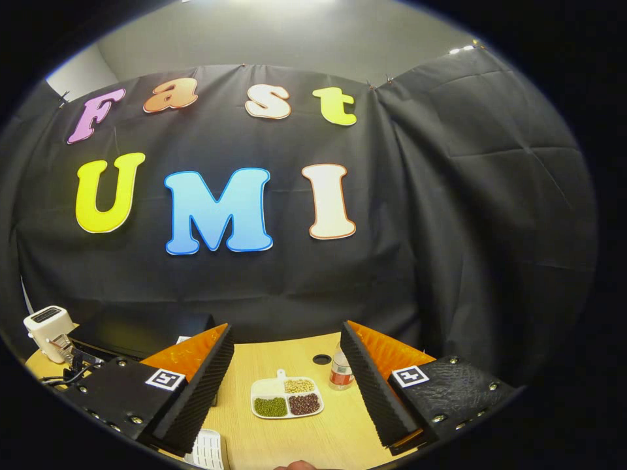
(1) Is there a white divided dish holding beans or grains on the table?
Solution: Yes, a white divided dish of beans or grains is on the table.
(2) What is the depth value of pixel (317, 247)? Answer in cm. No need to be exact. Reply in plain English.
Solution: That's 65 centimetres.
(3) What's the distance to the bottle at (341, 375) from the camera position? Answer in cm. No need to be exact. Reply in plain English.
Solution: Close to 35 centimetres.
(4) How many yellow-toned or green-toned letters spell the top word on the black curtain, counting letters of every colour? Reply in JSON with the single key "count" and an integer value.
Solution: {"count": 4}
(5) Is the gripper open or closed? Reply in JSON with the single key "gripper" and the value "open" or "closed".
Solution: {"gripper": "open"}
